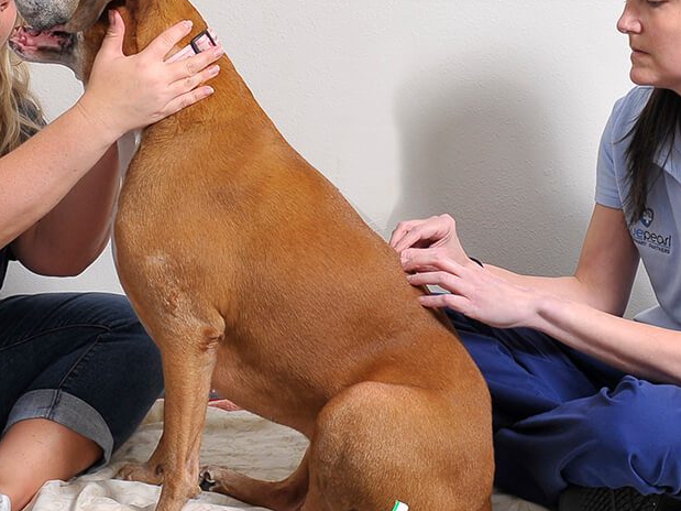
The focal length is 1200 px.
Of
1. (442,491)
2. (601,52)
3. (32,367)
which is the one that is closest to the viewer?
(442,491)

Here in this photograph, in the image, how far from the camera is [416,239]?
2246mm

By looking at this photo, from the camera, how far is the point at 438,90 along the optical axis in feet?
9.51

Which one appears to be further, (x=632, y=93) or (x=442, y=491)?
(x=632, y=93)

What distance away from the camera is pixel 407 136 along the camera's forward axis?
9.58ft

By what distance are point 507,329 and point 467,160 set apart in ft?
2.15

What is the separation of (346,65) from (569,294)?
31.4 inches

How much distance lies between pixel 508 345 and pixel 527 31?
0.87 m

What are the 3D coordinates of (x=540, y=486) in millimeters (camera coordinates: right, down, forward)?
(373, 430, 2258)

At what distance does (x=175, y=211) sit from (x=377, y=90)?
39.6 inches

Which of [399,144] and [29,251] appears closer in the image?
[29,251]

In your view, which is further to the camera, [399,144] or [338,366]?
[399,144]

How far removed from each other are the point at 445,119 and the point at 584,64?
0.36 meters

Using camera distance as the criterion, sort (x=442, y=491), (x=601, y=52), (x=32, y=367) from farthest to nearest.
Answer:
(x=601, y=52)
(x=32, y=367)
(x=442, y=491)

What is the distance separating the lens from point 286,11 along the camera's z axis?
2.84m

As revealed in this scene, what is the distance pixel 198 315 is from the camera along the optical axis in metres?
2.02

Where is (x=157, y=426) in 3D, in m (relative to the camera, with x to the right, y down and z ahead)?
(-0.43, 0.40, 2.78)

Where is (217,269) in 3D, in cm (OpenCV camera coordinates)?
(-21, 2, 202)

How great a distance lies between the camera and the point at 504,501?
233 cm

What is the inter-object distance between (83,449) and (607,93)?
150 cm

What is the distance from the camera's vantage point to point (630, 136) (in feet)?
7.85

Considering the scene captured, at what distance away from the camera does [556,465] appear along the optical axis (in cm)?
216

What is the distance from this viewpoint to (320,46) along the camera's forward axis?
9.39 feet
